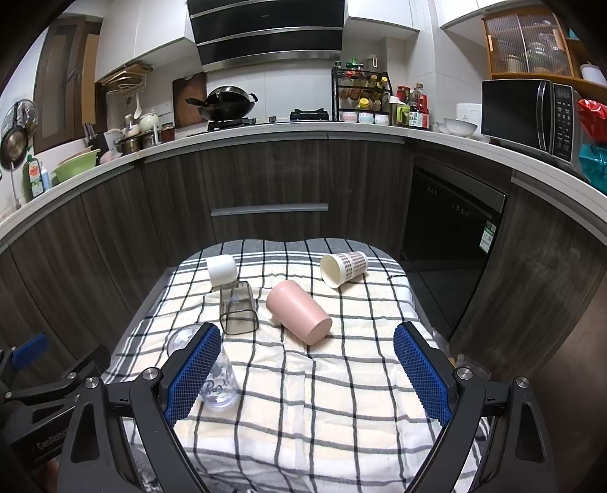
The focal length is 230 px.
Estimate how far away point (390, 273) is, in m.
0.54
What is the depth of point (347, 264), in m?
0.48
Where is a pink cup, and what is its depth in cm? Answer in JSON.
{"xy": [289, 303], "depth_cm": 38.4}
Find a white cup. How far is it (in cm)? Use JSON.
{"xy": [340, 267], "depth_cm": 47.0}
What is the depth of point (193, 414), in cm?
25.6
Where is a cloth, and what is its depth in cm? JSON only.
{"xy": [332, 415], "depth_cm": 27.0}
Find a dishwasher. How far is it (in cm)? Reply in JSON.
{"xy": [454, 216], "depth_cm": 67.8}
